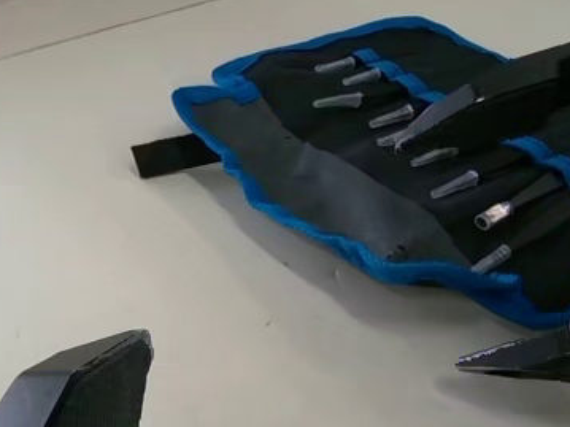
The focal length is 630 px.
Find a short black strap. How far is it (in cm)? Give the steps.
Position in the image: (167, 156)
Endpoints: (136, 164), (207, 146)
Span in the image = √((207 − 136)² + (164 − 146)²) = 73 px
Real span ≈ 3.0 cm
Distance from the camera = focal length × real span ÷ span in the image = 630 × 3.0 ÷ 73 = 25.9 cm
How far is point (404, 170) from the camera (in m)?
0.244
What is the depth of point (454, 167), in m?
0.249
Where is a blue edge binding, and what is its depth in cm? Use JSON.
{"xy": [499, 291], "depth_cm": 20.6}
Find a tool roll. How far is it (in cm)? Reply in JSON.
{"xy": [526, 224], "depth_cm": 23.1}
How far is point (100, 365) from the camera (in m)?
0.080
